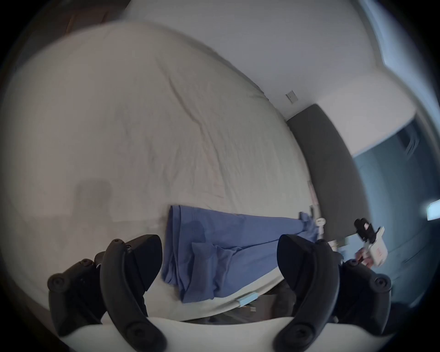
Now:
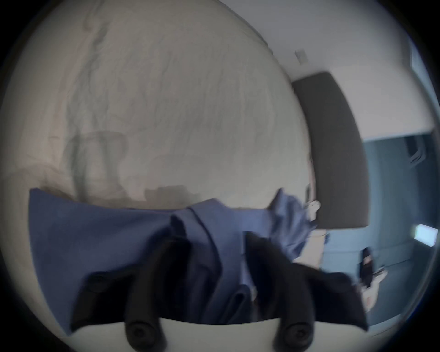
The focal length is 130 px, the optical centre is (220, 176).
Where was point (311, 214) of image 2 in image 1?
[320, 229]
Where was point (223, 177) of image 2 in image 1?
[262, 201]
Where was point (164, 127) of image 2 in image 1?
[244, 183]
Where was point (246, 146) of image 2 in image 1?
[267, 186]
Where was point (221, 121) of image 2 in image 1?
[257, 177]
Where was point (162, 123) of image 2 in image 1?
[243, 182]
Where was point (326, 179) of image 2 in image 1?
[326, 198]
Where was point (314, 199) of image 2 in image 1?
[319, 216]
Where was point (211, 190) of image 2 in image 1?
[259, 205]
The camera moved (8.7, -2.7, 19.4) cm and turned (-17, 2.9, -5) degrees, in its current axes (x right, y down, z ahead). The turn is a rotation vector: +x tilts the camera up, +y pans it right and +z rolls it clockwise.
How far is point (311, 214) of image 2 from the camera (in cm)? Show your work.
Match in image 1: (320, 229)
Lens distortion: too large to triangulate
Estimated depth ~ 71.2 cm
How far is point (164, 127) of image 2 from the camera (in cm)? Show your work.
Match in image 1: (244, 183)
Lens distortion: too large to triangulate
Estimated depth ~ 9.5 cm
